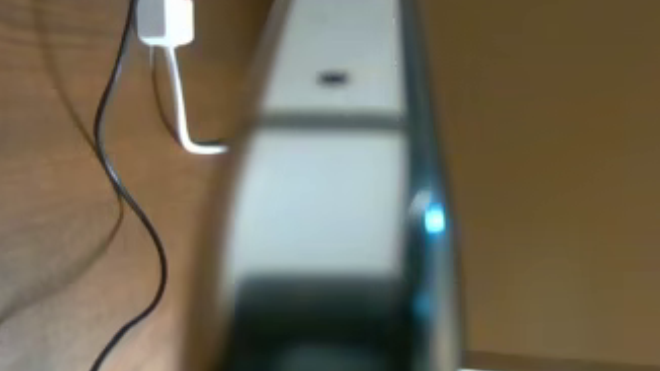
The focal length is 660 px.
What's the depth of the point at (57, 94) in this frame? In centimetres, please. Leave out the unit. 42.6
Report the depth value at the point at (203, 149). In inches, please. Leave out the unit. 25.7
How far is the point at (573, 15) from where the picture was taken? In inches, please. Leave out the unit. 32.5
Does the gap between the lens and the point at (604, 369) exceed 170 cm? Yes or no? no
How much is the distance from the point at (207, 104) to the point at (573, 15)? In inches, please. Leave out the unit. 18.9
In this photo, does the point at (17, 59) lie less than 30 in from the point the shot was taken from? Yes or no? yes
